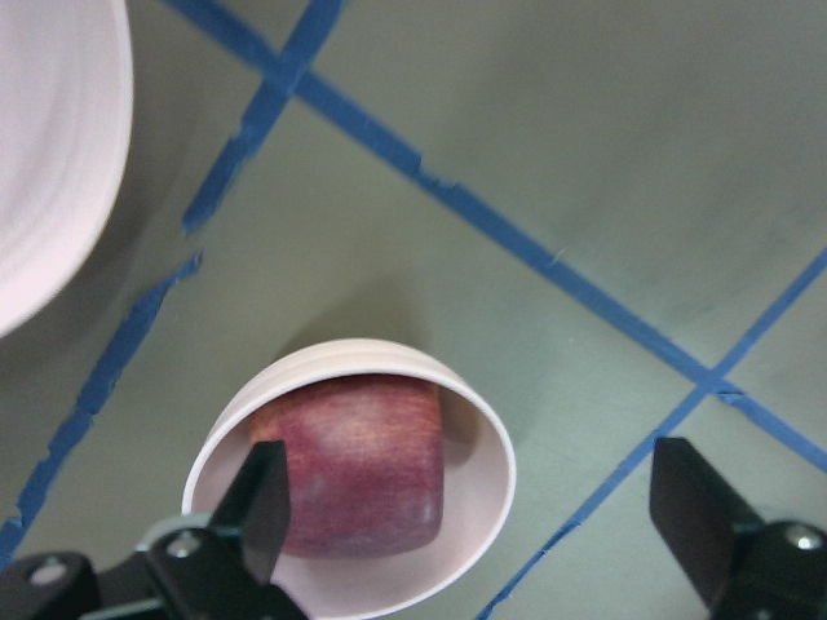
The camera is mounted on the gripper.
Input: To get my fingers lined up with the bowl @ (357,588), which way and how far do I move sideways?
Output: About 0.041 m left, I think.
Input: In this camera frame, is the bowl @ (357,588) above or below where the gripper is pointing, i.e. should it move up or down?
Output: Go down to aim at the bowl @ (357,588).
Input: how far to the apple from the fingertips
Output: 0.044 m in a straight line.
Input: Robot self-check: advance 0.2 m in gripper direction; still short of the bowl @ (357,588)? (yes/no)
Output: no
